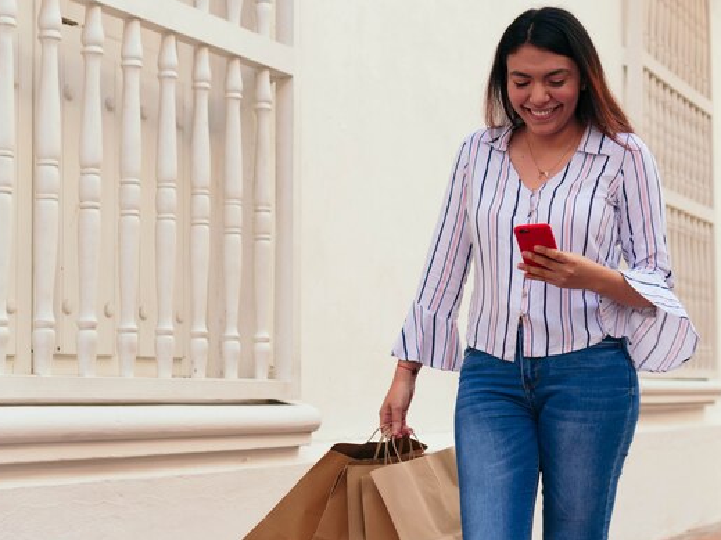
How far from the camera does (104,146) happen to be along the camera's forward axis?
6.15m

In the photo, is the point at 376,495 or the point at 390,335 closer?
the point at 376,495

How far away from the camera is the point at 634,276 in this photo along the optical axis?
4.09 m

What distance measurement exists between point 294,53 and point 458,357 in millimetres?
2230

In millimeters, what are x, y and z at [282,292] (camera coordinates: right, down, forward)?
(-245, 71, 6510)

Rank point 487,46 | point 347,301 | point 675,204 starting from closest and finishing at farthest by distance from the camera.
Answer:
point 347,301, point 487,46, point 675,204

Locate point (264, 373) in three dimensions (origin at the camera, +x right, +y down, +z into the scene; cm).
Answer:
(-29, 31, 636)

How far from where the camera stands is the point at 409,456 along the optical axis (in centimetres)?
441

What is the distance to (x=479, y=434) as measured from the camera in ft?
13.7

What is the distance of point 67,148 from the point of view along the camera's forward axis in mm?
5942

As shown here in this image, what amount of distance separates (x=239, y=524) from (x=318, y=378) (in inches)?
38.5

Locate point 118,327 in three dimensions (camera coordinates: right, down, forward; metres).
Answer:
(-0.66, 0.16, 5.67)

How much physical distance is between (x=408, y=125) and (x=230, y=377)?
189 centimetres

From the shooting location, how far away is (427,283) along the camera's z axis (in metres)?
4.49

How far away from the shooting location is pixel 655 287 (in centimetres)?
413

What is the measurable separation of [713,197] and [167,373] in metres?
7.11

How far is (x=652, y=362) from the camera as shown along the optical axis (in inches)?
162

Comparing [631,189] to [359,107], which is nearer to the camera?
[631,189]

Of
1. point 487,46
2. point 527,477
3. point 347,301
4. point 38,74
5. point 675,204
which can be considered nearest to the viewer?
point 527,477

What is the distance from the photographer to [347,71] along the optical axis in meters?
7.26

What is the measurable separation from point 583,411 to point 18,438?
5.14ft

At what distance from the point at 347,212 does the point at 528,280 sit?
10.0 ft

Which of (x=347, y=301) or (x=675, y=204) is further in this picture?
(x=675, y=204)
